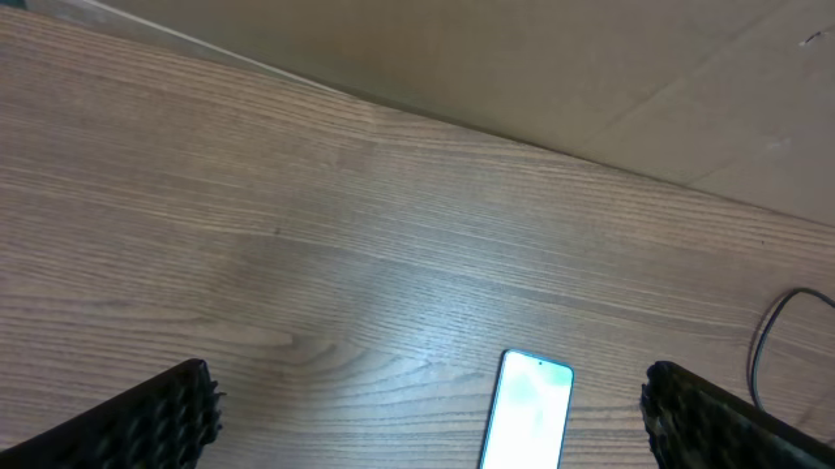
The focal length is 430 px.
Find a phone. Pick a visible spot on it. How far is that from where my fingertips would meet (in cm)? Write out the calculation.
Where the fingertips would meet: at (413, 385), depth ~ 9.5 cm
Phone: at (530, 411), depth ~ 40.8 cm
Forward = object depth - fingertip depth = 40.8 - 9.5 = 31.3 cm
Right of the fingertips ~ 10.9 cm
Down from the fingertips ~ 13.6 cm
Straight-line distance = sqrt(forward**2 + right**2 + down**2) = sqrt(31.3**2 + 10.9**2 + 13.6**2) = 35.8 cm
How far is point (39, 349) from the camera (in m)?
0.354
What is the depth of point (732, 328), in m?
0.477
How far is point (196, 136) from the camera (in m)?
0.416
